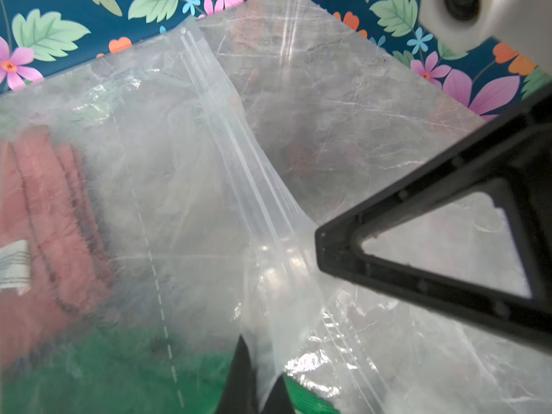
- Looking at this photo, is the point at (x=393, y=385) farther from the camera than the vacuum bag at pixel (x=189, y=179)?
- no
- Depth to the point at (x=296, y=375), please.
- 0.165 m
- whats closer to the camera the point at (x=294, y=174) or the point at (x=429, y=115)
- the point at (x=294, y=174)
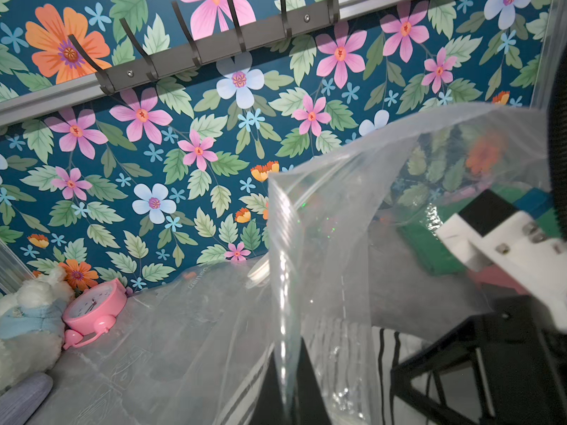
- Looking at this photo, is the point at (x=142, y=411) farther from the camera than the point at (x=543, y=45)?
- no
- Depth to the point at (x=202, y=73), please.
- 0.425 m
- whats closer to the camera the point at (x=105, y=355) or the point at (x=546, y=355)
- the point at (x=546, y=355)
